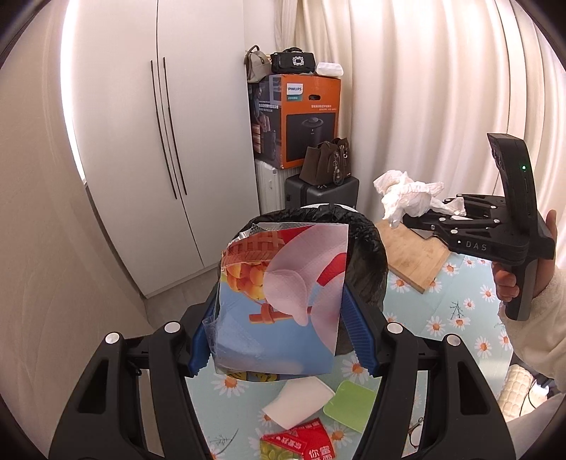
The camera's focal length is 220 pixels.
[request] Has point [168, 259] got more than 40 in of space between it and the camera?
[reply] Yes
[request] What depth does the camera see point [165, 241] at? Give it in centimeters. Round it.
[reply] Around 120 cm
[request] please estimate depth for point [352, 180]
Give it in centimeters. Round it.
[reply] Around 120 cm
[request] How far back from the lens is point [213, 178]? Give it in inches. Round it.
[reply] Around 48 in
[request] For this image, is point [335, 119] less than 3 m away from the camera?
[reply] Yes
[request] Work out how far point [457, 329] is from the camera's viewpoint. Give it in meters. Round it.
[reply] Around 0.33 m
